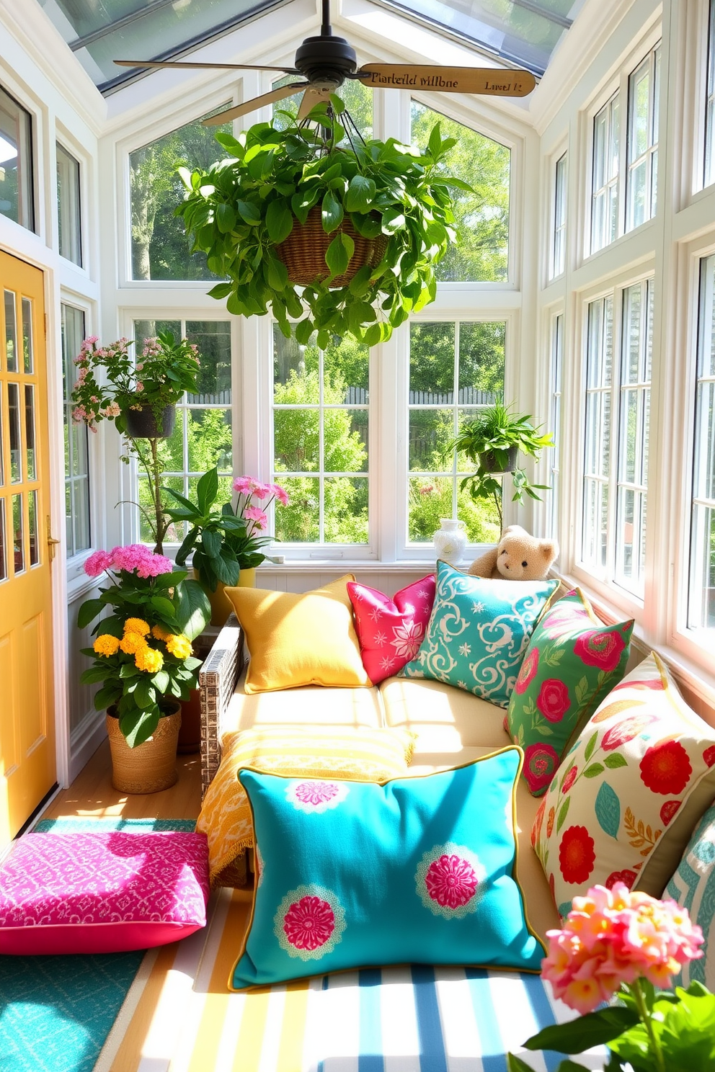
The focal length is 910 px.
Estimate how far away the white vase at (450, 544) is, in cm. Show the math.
Edges: (452, 518), (452, 565)
Physical size ~ 22.0 cm
Size in pixels = 565 - 518 = 47 px
Depth = focal length * physical size / size in pixels = 910 * 22.0 / 47 = 426.0 cm
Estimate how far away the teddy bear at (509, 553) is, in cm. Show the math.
Edges: (473, 561), (549, 568)
Physical size ~ 31.9 cm
Size in pixels = sqrt((549 - 473)**2 + (568 - 561)**2) = 76 px
Depth = focal length * physical size / size in pixels = 910 * 31.9 / 76 = 382.0 cm
